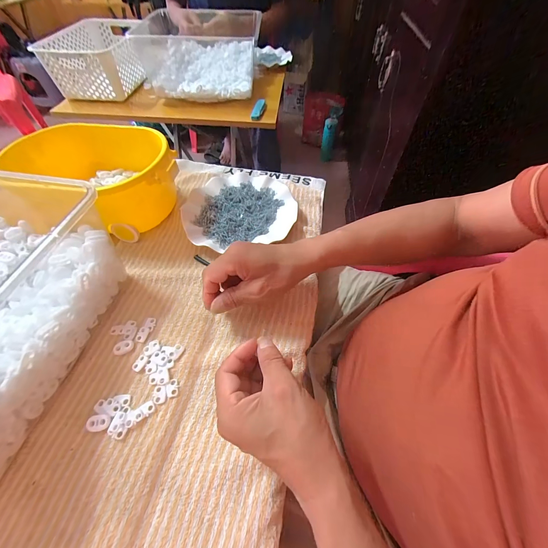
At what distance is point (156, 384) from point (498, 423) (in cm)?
30.6

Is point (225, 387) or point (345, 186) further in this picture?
point (345, 186)

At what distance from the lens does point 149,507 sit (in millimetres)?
233

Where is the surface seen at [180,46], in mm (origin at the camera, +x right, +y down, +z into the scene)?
(-277, -679, 774)

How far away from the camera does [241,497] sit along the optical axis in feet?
0.774

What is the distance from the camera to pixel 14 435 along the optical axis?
0.242m

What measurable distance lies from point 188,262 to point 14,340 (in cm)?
20.4

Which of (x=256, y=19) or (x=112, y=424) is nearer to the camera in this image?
(x=112, y=424)

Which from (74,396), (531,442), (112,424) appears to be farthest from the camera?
(74,396)

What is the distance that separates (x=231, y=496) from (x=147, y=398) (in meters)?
0.127

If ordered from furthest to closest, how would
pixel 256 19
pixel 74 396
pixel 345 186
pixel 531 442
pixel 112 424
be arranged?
pixel 345 186 → pixel 256 19 → pixel 74 396 → pixel 112 424 → pixel 531 442

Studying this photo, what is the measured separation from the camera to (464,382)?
20.4 centimetres

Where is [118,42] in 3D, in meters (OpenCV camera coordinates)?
(-0.496, -0.737, 0.828)

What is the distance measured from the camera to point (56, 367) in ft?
0.892

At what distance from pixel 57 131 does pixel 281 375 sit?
1.686 ft

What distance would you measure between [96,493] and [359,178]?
98.0 centimetres

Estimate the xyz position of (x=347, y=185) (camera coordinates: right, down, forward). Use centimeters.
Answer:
(37.1, -44.2, 130.4)

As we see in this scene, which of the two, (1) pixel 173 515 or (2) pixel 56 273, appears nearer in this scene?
(1) pixel 173 515

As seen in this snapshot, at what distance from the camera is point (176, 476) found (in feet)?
0.803

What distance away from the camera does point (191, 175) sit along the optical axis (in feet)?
1.652

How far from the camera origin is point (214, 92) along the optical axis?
68.5 centimetres

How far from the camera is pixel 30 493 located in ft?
0.787

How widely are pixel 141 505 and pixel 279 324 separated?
0.699 feet
